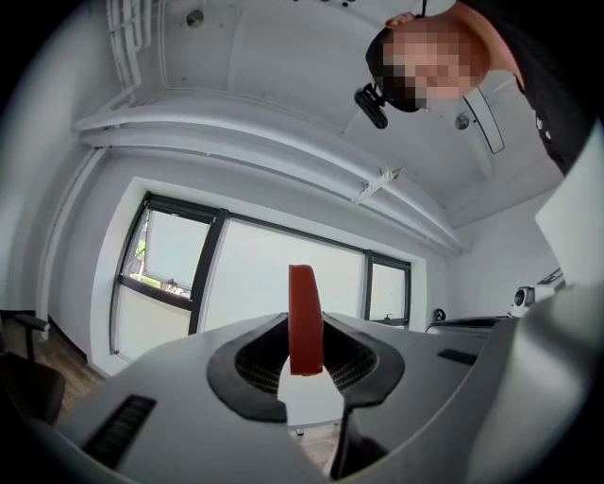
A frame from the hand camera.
distance from camera to the point at (182, 170)?
(1) 2.8 feet (2) 12.3 feet (3) 5.9 feet (4) 1.4 feet
-> 1
Depth check: which is nearer the camera, the point at (176, 269) or the point at (397, 232)?
(1) the point at (397, 232) (2) the point at (176, 269)
-> 2
How far is the point at (295, 123) from me, looking through this camera?
(1) 2.9 feet (2) 5.8 feet (3) 4.1 feet (4) 2.1 feet
-> 3
Quick check: how far is the point at (176, 269) from the point at (397, 232)?
(1) 16.4 feet (2) 3.6 feet (3) 7.7 feet (4) 34.9 feet
-> 3
